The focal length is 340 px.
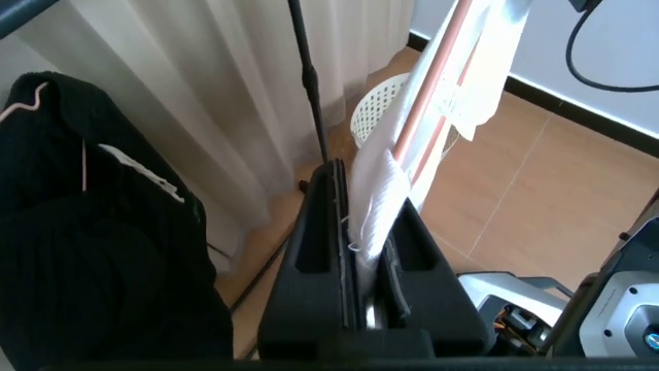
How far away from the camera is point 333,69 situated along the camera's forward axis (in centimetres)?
128.7

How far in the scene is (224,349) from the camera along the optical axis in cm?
60.7

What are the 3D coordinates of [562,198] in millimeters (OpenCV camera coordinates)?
(965, 53, 1351)

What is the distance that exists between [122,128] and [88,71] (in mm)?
110

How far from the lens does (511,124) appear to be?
1.532 meters

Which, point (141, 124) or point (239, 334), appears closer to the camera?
point (141, 124)

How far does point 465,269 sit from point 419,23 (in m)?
1.186

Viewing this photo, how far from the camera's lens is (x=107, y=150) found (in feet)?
1.451

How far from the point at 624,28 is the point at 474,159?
0.657 metres

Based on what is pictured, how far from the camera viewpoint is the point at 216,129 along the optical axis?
34.33 inches

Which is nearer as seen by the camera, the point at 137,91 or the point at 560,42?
the point at 137,91

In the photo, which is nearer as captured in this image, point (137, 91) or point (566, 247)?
point (137, 91)

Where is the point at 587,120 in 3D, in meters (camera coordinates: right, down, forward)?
(1.145, -0.287, 1.449)

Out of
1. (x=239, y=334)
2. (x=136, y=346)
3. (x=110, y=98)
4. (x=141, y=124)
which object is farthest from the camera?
(x=239, y=334)

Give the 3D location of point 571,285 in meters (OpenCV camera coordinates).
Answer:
(0.895, 0.367, 1.204)

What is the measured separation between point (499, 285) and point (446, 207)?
44.3 centimetres

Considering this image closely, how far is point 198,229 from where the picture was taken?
28.36 inches

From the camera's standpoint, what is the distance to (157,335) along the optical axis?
45.8 centimetres

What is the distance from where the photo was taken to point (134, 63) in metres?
0.585

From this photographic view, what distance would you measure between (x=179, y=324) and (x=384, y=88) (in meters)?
1.094

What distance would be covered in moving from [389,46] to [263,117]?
2.996 ft

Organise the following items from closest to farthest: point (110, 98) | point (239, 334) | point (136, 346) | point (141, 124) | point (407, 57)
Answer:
point (136, 346), point (110, 98), point (141, 124), point (239, 334), point (407, 57)

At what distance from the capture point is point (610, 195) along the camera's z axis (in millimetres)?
1332
